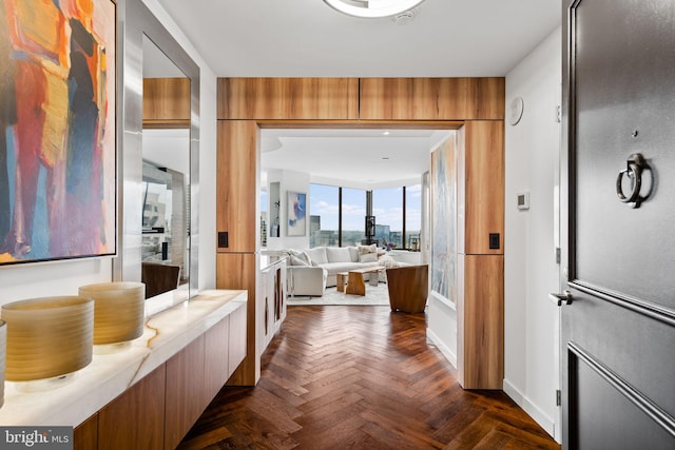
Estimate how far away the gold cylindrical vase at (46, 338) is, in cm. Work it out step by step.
Edge pixels: (0, 316), (94, 316)
Physical size ≈ 25.5 cm
Size in the image = 94 - 0 = 94 px
Focal length ≈ 340 px
Depth = focal length * physical size / size in the image = 340 * 25.5 / 94 = 92.2 cm
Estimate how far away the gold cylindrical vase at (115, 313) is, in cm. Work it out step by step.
Edge pixels: (78, 294), (145, 294)
Physical size ≈ 24.0 cm
Size in the image = 145 - 78 = 67 px
Depth = focal length * physical size / size in the image = 340 * 24.0 / 67 = 121.8 cm
